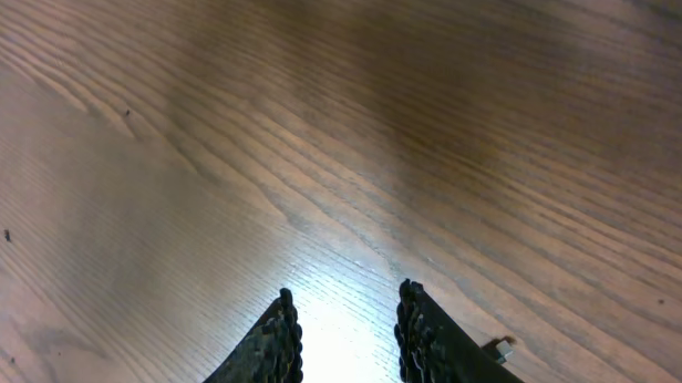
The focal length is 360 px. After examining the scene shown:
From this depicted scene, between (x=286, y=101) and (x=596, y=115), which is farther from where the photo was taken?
(x=286, y=101)

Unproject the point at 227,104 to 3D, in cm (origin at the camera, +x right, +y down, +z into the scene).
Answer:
(-8.9, -6.8, 28.1)

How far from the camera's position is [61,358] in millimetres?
322

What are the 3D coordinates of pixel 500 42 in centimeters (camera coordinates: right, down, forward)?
(10.1, -9.4, 22.7)

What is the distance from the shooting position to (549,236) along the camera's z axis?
0.216 metres

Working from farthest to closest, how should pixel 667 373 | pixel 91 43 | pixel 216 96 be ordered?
pixel 91 43, pixel 216 96, pixel 667 373

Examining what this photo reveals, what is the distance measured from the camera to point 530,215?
0.219 metres

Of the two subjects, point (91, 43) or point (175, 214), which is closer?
point (175, 214)

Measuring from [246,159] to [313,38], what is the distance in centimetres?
10.3

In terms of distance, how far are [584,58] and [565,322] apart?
15.7 cm

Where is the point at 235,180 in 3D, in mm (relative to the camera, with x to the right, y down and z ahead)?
(-82, -8, 277)

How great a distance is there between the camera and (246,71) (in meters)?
0.278

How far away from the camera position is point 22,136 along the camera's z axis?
34.5 centimetres

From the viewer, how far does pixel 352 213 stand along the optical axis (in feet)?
0.819

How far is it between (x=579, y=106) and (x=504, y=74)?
4.7 centimetres

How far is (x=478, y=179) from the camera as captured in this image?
0.748 feet

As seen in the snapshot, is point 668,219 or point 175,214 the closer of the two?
point 668,219

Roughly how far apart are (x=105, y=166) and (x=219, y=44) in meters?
0.150

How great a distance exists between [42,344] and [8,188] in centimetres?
15.7

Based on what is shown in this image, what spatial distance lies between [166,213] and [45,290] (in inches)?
6.22

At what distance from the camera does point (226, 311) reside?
275mm

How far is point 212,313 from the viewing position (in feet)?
0.914

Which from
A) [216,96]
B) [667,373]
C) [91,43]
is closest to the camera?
[667,373]
